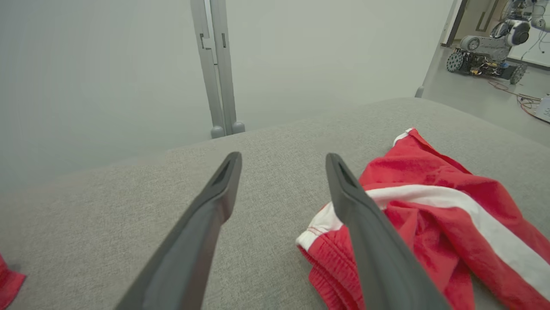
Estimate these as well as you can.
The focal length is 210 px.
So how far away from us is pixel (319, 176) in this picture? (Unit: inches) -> 11.0in.
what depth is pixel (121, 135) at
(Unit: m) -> 0.555m.
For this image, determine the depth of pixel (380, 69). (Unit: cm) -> 84.6cm.
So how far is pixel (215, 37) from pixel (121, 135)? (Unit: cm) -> 36.5cm.
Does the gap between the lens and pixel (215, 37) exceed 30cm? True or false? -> True.
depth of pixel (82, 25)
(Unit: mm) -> 410mm.
